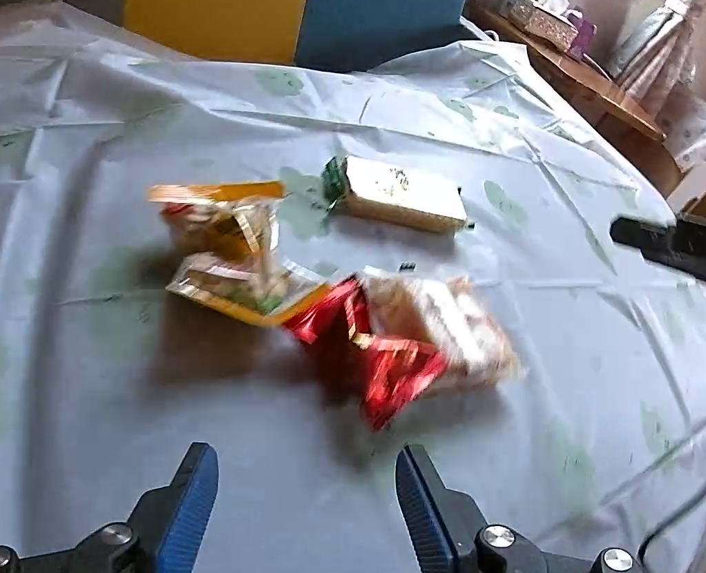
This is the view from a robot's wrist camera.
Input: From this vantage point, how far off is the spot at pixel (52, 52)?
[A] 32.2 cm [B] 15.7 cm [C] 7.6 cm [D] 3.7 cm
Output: A
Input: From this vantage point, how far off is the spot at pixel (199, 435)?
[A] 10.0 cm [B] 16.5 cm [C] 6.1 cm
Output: B
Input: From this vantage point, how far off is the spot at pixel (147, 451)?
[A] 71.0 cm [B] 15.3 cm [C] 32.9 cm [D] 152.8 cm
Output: B
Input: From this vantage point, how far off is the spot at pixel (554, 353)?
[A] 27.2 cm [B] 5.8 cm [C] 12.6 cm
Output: A
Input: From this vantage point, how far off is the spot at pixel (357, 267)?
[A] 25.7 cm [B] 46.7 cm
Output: A
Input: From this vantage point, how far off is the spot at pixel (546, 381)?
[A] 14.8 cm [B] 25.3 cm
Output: B
